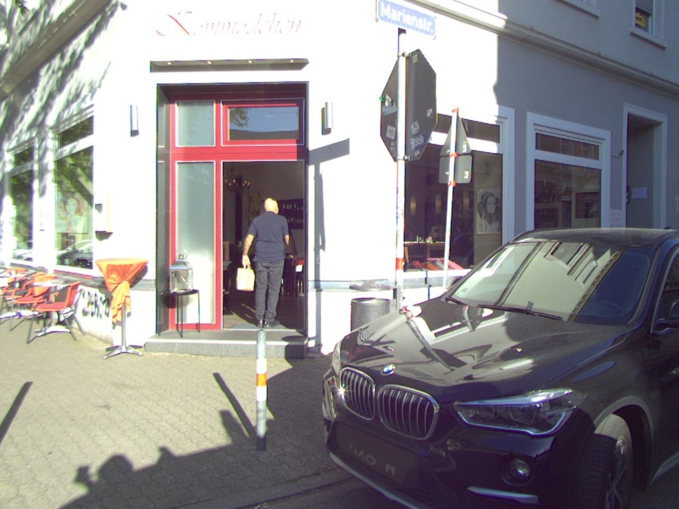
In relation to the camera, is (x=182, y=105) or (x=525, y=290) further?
(x=182, y=105)

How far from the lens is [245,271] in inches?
298

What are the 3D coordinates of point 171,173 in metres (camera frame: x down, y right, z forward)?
(-1.01, -2.17, 7.20)

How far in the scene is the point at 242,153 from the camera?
7.15m

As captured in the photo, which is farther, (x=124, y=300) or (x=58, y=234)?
(x=58, y=234)

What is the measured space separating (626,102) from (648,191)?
2359 millimetres

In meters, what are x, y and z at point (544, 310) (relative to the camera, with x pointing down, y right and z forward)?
(0.47, 1.79, 4.71)

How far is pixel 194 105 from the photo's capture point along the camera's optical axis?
7248 mm

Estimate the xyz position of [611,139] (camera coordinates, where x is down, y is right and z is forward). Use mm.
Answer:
(-2089, 5130, 10019)

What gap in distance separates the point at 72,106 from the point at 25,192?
1132 inches

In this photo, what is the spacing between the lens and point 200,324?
23.8 feet

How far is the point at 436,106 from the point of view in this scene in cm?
444

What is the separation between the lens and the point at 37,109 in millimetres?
10197

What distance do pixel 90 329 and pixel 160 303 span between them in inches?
58.1

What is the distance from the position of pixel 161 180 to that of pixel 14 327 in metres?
3.53

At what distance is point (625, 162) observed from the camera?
10.4m

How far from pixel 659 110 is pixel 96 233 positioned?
35.7ft

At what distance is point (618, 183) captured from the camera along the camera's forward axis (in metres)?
10.2

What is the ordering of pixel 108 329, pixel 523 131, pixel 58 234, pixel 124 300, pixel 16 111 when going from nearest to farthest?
1. pixel 124 300
2. pixel 108 329
3. pixel 523 131
4. pixel 58 234
5. pixel 16 111

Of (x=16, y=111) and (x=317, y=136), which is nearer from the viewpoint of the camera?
(x=317, y=136)

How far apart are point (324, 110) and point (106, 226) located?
3173 mm

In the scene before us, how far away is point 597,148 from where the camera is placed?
10198 mm

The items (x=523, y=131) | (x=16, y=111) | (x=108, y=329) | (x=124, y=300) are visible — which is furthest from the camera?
(x=16, y=111)
